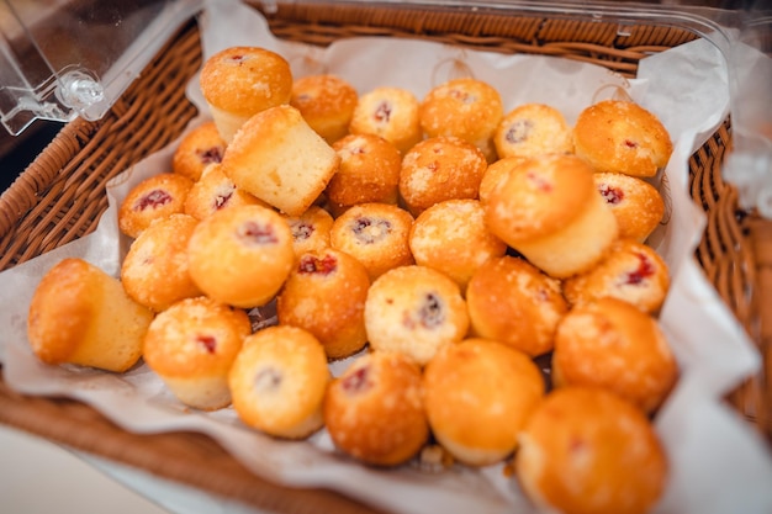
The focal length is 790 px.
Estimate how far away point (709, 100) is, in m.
0.36
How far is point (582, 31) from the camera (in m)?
0.39
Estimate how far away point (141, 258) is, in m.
0.34
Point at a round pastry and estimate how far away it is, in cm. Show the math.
Position in the image: (553, 215)
Endpoints: (505, 179), (606, 253)
Apparent span = √((606 − 505)² + (253 − 179)²) = 125 px
Real span ≈ 4.8 cm
Depth = focal length × real span ÷ apparent span = 790 × 4.8 ÷ 125 = 30.3 cm
